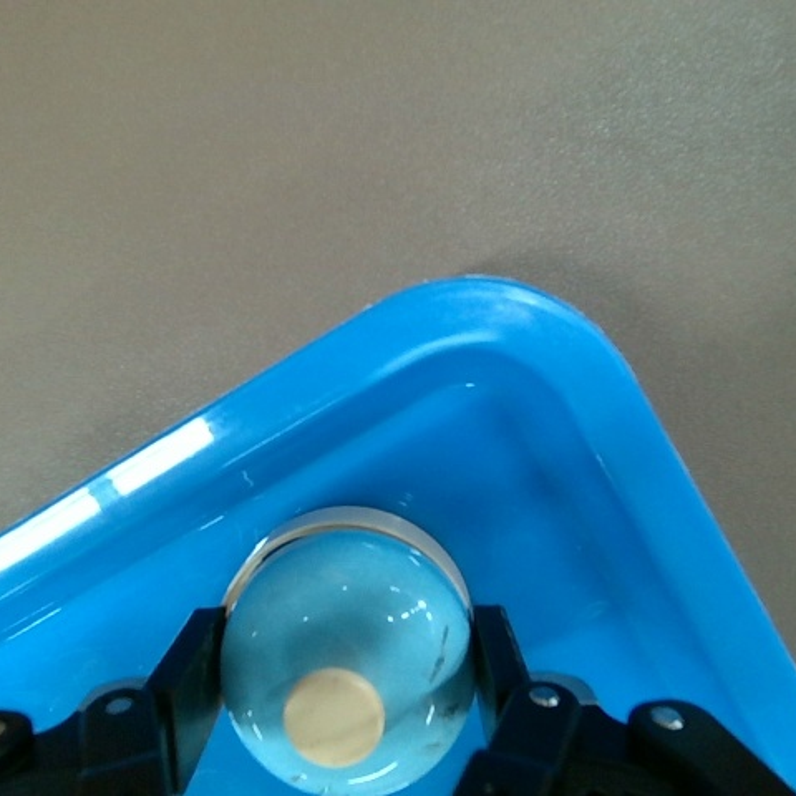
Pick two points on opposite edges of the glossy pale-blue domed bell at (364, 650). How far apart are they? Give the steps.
Actual size ≈ 5.3 cm
Edge pixels: (221, 650), (470, 650)
Size in the image = 470 − 221 = 249 px
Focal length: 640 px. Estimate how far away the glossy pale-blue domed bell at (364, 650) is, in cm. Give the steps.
Distance = focal length × actual size / size in the image = 640 × 5.3 / 249 = 13.6 cm
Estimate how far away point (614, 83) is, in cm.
15.0
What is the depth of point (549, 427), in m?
0.147
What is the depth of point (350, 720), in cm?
12.3
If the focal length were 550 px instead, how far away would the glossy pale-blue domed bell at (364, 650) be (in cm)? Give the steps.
Distance = focal length × actual size / size in the image = 550 × 5.3 / 249 = 11.7 cm
